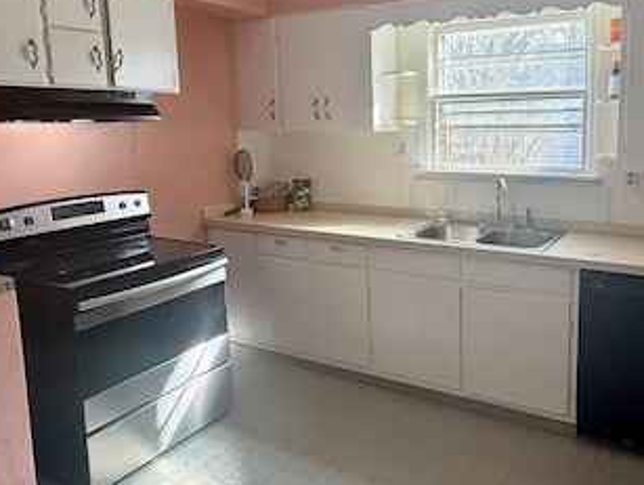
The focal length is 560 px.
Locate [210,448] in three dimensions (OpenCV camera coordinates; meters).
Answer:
(-0.47, 0.94, 2.87)

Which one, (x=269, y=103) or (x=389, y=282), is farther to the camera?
(x=269, y=103)

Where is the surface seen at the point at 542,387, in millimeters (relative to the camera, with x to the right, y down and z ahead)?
(1064, 691, 2574)

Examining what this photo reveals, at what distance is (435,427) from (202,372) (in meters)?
1.17

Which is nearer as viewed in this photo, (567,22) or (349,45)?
(567,22)

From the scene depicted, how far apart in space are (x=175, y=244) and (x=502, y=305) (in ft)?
5.59

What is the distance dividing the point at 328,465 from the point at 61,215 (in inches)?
67.9

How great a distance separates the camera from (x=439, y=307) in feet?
9.37

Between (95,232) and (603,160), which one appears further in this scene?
(95,232)

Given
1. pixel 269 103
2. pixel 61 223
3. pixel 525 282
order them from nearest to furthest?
pixel 525 282 < pixel 61 223 < pixel 269 103

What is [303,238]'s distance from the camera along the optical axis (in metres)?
3.34

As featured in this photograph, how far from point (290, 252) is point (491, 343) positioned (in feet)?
4.34

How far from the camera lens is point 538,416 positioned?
266 cm

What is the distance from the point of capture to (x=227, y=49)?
12.6ft

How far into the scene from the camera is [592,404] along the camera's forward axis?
95.2 inches

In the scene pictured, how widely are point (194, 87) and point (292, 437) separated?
2.17 metres

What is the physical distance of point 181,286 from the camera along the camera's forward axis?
9.12 ft

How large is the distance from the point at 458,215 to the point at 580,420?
132cm

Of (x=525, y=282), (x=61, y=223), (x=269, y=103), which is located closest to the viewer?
(x=525, y=282)

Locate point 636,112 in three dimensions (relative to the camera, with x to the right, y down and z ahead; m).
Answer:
(1.46, -0.60, 2.29)

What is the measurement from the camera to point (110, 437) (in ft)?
8.59

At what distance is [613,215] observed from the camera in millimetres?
2685

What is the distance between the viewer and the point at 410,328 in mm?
2996
